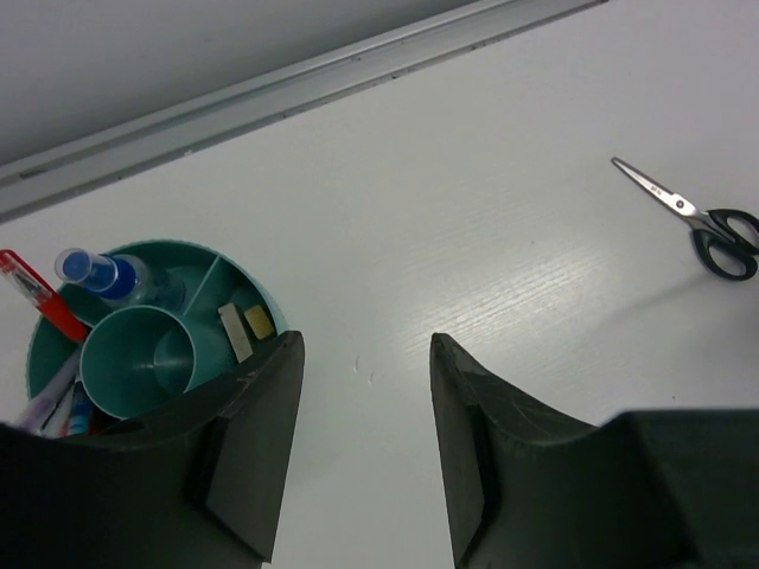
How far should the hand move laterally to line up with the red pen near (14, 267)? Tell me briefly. About 18.2 cm left, I think.
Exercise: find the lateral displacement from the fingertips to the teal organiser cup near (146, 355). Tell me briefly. Close to 15.7 cm left.
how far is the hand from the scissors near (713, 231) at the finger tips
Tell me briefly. About 39.8 cm from the scissors near (713, 231).
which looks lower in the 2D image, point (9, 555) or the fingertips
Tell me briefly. In the 2D image, point (9, 555) appears lower than the fingertips.
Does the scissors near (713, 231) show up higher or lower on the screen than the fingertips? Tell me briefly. In the frame, the scissors near (713, 231) appears higher than the fingertips.
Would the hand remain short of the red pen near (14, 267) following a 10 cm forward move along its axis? No
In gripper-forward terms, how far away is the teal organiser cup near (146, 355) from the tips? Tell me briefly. 8.4 cm from the fingertips.
